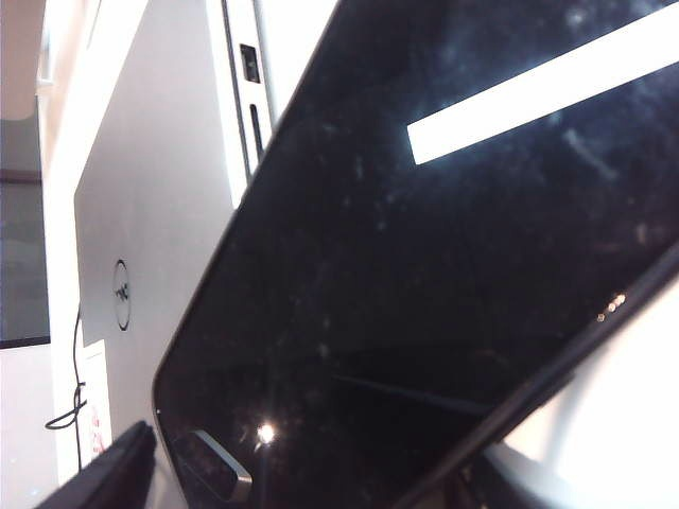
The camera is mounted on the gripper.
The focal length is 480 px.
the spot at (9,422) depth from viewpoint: 205 cm.
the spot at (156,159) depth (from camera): 21 cm.
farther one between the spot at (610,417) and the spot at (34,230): The spot at (34,230).
